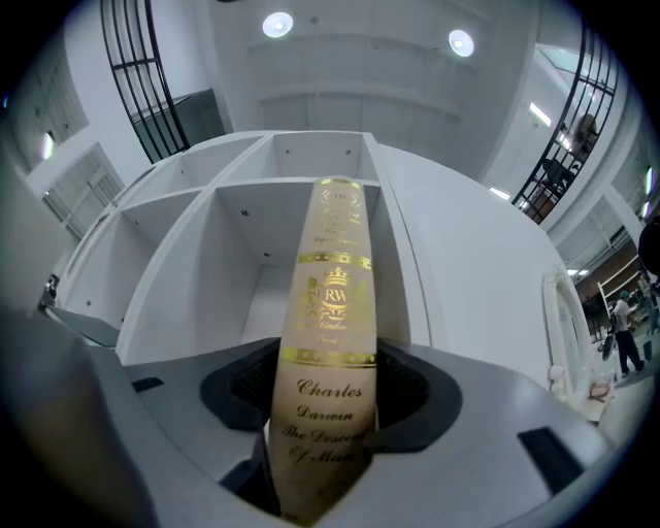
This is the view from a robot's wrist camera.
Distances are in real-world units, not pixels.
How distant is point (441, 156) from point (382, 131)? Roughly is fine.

About 1634 mm.

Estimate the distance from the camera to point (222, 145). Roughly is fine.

About 399 mm.

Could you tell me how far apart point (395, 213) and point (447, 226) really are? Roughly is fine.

About 518 mm.

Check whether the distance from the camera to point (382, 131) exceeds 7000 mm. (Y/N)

N.

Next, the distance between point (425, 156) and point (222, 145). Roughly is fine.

About 4527 mm.

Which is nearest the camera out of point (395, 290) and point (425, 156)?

Point (395, 290).

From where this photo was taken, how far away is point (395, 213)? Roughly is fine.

About 164 mm.

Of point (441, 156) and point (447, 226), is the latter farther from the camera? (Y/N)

N.

